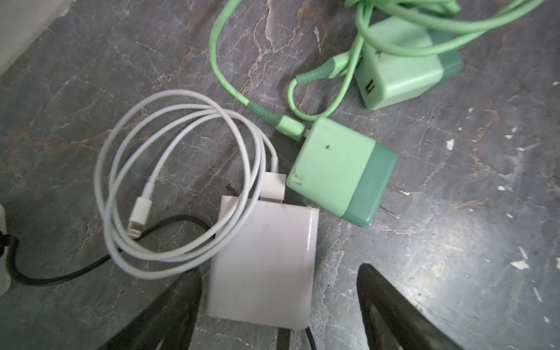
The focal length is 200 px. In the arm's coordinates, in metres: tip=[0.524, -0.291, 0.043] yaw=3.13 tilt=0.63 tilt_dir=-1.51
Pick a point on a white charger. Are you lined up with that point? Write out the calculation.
White charger: pixel (260, 291)
Where the gripper would land if it went straight down: (278, 279)
Offset right in the image ~ -0.008 m
Offset up in the image ~ -0.003 m
Image right, in the arm's axes = (cos(yaw), sin(yaw)) = (cos(3.13), sin(3.13)) = (-1.000, 0.012)
Image up, in the arm's axes = (-sin(yaw), cos(yaw)) = (-0.012, -1.000)
Move = offset right * image right + offset up * image up = -0.008 * (-1.000, 0.012) + (-0.003) * (-0.012, -1.000) = (0.008, 0.003) m
New position = tip + move = (0.524, -0.291) + (0.008, 0.003) = (0.532, -0.288) m
Length of the move = sqrt(0.008**2 + 0.003**2) = 0.009 m
Lined up (within 0.02 m)? 0.009 < 0.02, so yes
